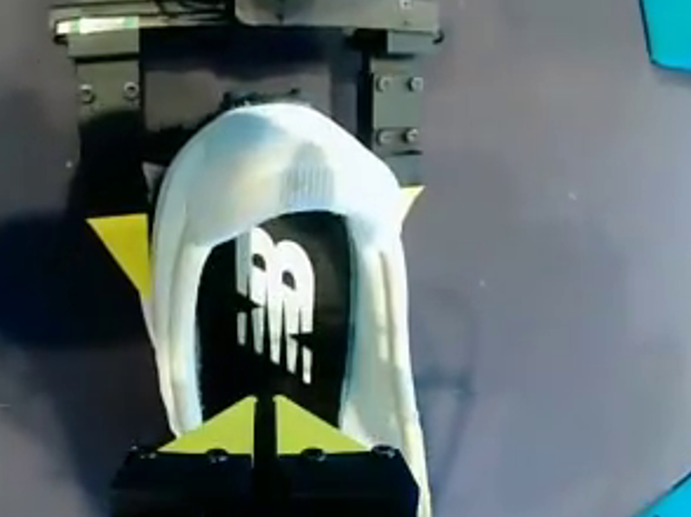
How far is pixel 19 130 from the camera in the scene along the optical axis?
168mm

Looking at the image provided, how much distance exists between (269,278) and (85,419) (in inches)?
4.55

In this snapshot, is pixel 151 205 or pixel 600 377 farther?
pixel 600 377

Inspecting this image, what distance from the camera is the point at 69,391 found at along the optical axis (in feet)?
0.634

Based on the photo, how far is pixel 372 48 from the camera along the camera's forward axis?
6.52 inches

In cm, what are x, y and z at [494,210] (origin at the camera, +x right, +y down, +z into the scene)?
(7.9, -2.4, 25.1)

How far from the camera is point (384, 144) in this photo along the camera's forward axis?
0.588 feet

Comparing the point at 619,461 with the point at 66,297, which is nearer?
the point at 66,297

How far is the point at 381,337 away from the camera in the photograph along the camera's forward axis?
0.143m

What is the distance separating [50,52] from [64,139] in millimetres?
39

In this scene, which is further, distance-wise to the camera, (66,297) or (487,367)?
(487,367)

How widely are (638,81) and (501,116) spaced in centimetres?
13.4

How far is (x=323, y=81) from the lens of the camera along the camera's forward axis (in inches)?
8.25

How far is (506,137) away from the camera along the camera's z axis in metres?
0.247

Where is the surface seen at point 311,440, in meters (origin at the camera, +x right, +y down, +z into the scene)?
(-0.006, 0.038, 0.098)

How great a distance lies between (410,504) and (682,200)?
0.356 m

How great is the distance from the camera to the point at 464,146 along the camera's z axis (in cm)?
23.9

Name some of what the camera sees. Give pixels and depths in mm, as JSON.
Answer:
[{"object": "black insole", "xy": [278, 309], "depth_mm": 180}]
